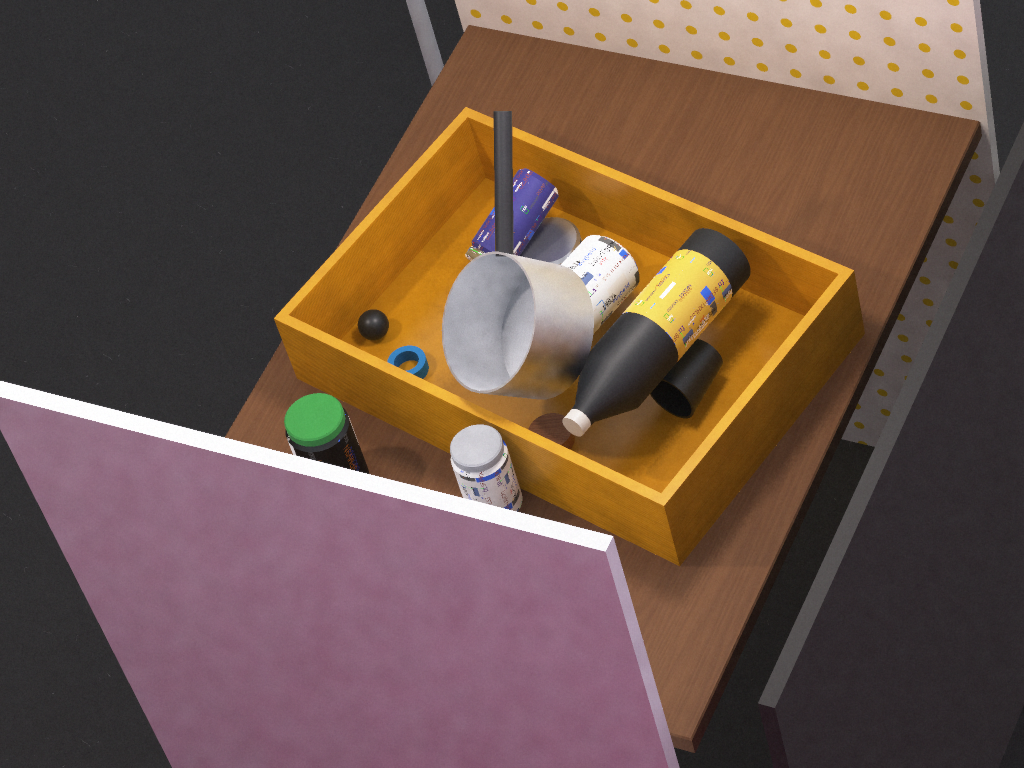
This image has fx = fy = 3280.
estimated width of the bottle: 0.3 feet.
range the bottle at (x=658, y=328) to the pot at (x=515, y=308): 0.6 feet.
